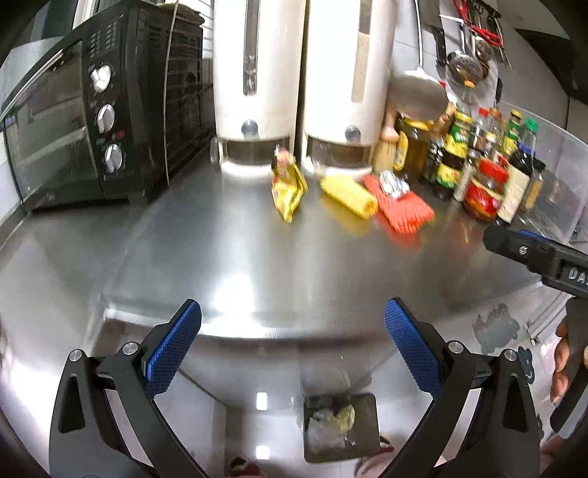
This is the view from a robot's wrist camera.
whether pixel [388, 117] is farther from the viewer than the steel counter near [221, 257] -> yes
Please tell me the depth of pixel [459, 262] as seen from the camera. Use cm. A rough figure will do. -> 25 cm
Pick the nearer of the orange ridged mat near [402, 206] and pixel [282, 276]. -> pixel [282, 276]
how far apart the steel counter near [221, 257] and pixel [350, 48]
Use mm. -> 363 mm
